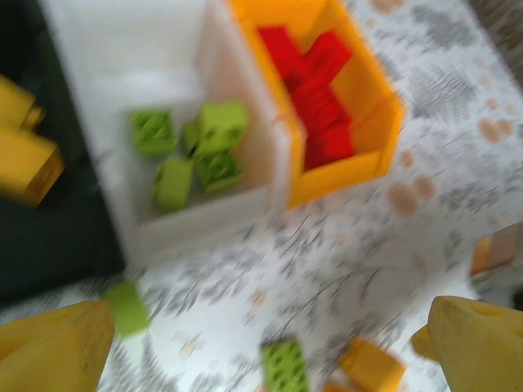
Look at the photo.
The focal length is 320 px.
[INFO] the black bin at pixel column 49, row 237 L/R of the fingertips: Left
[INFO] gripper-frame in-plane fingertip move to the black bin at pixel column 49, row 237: Left by 149 millimeters, then down by 47 millimeters
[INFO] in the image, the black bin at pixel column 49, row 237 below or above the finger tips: Above
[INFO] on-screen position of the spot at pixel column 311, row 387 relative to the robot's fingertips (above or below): Below
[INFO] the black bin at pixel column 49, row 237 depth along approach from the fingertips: 112 millimeters
